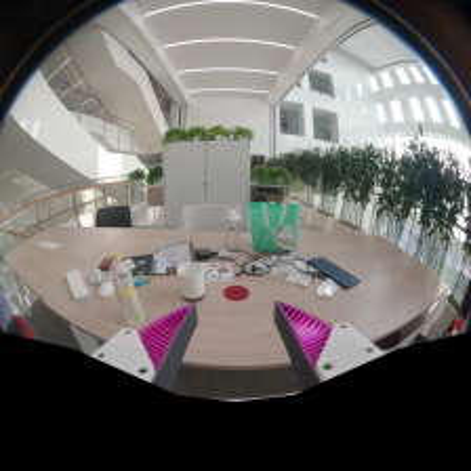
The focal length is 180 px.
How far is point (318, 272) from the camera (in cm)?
74.3
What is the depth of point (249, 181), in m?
3.201
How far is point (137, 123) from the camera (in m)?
5.154
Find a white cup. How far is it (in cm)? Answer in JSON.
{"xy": [194, 278], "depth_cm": 54.0}
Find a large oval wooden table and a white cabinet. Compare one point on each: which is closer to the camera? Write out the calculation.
Large oval wooden table: pixel (253, 316), depth ≈ 51.4 cm
White cabinet: pixel (207, 169), depth ≈ 309.6 cm
Compare the depths: 51.4 < 309.6
Answer: large oval wooden table
